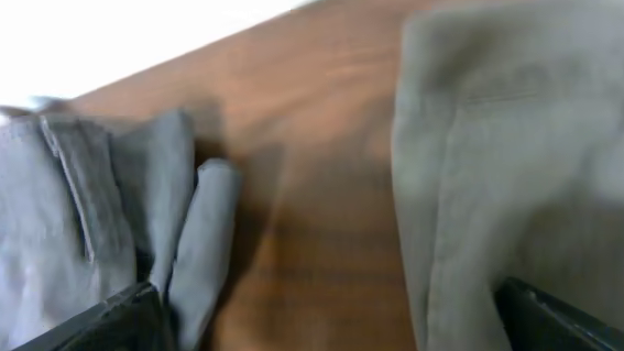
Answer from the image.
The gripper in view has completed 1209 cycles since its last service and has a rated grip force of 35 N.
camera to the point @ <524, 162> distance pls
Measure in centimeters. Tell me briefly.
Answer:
Close to 11.5 centimetres.
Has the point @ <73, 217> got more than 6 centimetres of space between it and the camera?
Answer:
yes
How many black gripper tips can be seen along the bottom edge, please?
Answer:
Two
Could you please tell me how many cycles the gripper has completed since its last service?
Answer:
1209 cycles
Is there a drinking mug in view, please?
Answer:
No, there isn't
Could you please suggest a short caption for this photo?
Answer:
Grey-green cloth on a brown surface
